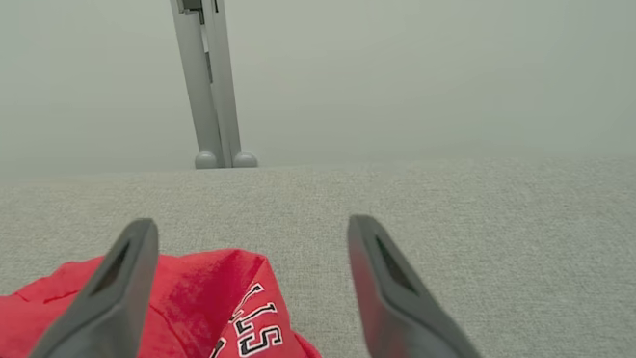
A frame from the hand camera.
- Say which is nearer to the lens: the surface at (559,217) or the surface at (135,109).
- the surface at (559,217)
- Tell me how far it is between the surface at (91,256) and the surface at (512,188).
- 0.350 meters
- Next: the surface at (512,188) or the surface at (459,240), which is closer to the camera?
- the surface at (459,240)
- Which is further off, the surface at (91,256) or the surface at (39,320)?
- the surface at (91,256)
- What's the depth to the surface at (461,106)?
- 0.756 meters
